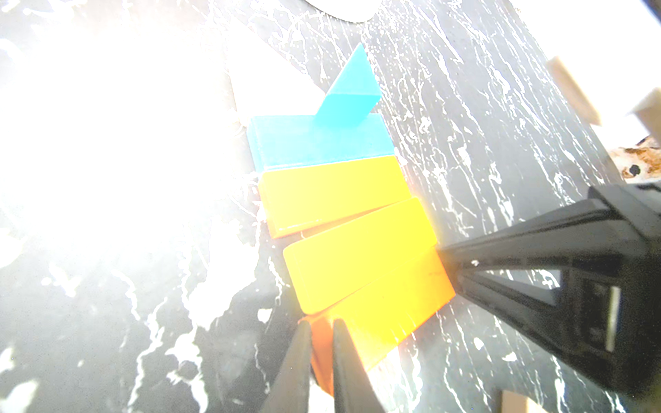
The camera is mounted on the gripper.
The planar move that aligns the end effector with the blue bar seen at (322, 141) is 0.001 m to the left and 0.057 m up.
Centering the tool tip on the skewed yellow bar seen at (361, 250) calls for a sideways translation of 0.018 m to the right.
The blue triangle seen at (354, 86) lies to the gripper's right.
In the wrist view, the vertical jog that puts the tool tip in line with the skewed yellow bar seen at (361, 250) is 0.017 m up.
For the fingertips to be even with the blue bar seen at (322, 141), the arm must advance 0.066 m.
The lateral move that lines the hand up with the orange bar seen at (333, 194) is 0.005 m to the right.
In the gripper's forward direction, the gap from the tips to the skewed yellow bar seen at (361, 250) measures 0.028 m.
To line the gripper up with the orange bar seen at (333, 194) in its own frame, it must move 0.036 m up.
